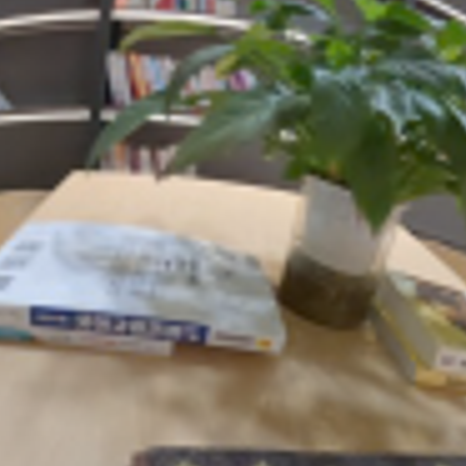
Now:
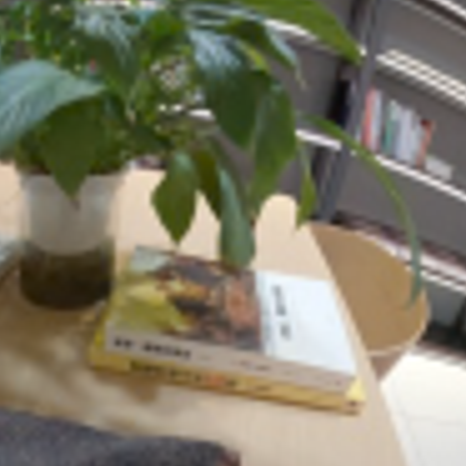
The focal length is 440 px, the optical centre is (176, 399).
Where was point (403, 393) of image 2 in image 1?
hidden
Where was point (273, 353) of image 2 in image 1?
out of view
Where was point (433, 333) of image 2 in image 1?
hidden
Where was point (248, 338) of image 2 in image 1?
out of view
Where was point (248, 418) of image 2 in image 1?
out of view
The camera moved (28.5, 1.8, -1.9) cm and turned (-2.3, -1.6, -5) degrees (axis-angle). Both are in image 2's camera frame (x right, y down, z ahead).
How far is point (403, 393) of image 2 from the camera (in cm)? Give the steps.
In image 1: hidden, so can't triangulate
Depth by eye ≈ 166.5 cm
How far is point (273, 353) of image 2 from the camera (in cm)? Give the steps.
In image 1: out of view, so can't triangulate
Depth by eye ≈ 33.9 cm
